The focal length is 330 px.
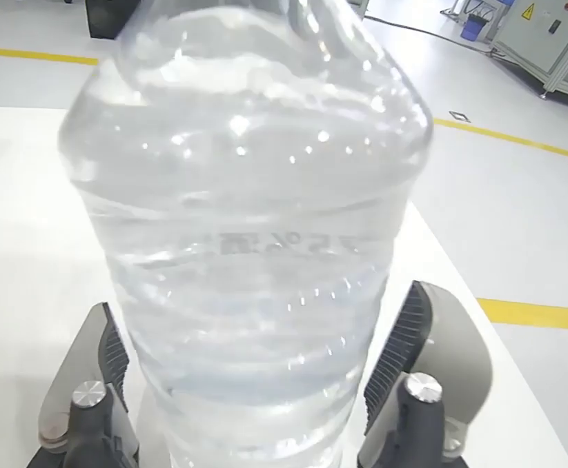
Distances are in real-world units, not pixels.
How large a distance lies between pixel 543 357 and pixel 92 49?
259.0cm

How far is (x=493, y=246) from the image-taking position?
141.1 cm

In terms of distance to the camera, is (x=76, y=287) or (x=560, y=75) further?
(x=560, y=75)

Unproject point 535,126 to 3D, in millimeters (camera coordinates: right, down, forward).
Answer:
(1746, -733, 2513)

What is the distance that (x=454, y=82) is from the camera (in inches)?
109.82

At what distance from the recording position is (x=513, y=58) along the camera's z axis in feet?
12.128

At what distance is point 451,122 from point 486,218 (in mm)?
921

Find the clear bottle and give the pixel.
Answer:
(243, 220)

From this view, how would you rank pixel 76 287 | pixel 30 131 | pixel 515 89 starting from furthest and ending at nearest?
pixel 515 89, pixel 30 131, pixel 76 287

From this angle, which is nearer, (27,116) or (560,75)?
(27,116)

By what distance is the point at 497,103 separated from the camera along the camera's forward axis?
2.678 meters

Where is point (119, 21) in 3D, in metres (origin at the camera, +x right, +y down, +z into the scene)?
(-1.004, -1.295, 2.069)

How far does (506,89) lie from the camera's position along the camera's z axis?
2978 millimetres

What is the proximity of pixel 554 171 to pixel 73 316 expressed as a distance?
2.575 m

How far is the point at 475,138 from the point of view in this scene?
2.117 m

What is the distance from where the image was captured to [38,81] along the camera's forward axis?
158.7cm

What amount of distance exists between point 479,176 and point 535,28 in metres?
2.754

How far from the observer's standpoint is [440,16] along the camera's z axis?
4.506m
